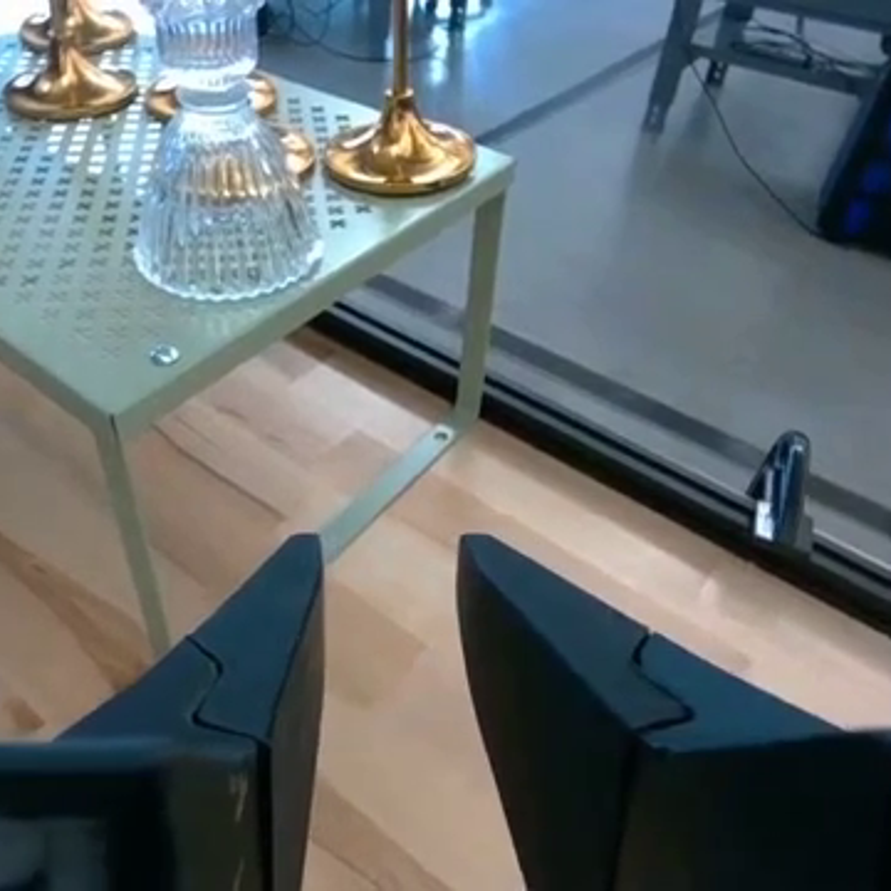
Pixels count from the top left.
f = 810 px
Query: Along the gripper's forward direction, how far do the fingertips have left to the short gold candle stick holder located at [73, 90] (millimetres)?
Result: Roughly 333 mm
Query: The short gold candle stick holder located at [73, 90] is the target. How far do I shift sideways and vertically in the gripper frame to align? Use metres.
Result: Left: 0.138 m, then up: 0.079 m
